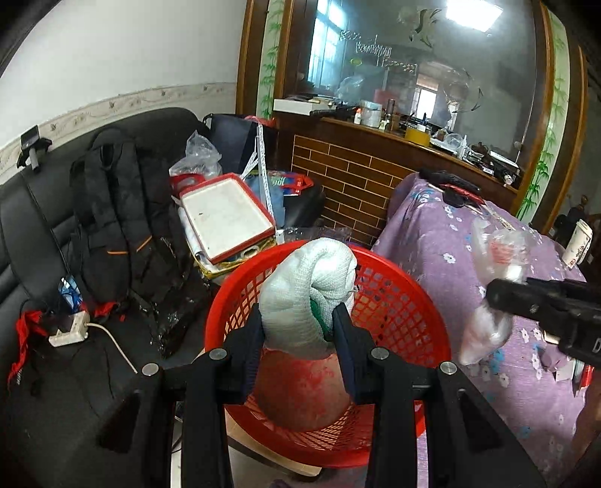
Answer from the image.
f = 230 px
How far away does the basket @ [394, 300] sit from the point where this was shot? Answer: approx. 23.2 centimeters
